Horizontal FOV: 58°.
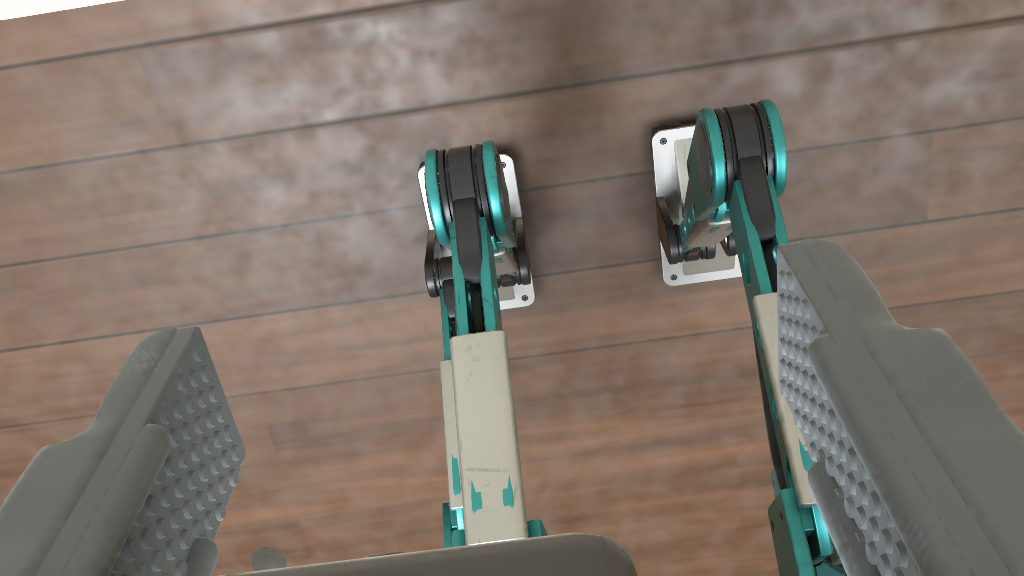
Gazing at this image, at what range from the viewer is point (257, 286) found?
3.899 feet

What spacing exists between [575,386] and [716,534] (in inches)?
13.96

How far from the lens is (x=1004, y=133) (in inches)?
43.32

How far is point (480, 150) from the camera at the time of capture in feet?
2.222

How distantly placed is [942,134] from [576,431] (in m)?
0.607

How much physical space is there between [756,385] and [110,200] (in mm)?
873

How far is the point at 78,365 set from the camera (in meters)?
1.244

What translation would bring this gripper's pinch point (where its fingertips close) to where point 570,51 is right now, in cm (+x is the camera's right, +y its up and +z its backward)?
(6.9, 27.9, -88.9)

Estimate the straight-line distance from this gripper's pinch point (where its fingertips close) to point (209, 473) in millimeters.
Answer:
50

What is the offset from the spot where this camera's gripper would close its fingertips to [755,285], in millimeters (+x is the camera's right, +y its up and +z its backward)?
(167, 13, -467)

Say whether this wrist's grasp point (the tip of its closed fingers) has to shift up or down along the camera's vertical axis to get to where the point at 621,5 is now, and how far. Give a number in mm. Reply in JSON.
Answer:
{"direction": "up", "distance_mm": 324}

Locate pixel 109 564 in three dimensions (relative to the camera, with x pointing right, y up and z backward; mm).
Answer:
(-48, -33, -111)

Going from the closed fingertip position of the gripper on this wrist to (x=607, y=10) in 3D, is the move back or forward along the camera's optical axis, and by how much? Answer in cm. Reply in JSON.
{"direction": "forward", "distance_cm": 86.7}

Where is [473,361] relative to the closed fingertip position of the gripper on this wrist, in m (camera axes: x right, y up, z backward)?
(-0.023, -0.037, -0.450)

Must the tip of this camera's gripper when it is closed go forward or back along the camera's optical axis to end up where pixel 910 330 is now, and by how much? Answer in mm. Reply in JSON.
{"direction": "back", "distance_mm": 37}

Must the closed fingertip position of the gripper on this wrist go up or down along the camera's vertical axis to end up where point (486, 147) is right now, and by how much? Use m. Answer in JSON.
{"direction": "up", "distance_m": 0.114}

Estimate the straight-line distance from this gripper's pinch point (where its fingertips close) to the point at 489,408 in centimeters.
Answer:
44.0

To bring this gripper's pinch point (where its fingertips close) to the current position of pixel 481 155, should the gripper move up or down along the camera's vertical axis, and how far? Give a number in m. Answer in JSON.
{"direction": "up", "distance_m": 0.108}

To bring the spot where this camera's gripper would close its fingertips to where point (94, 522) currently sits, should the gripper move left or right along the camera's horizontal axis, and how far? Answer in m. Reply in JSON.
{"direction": "left", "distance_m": 0.048}

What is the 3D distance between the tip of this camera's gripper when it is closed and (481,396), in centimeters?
44.3
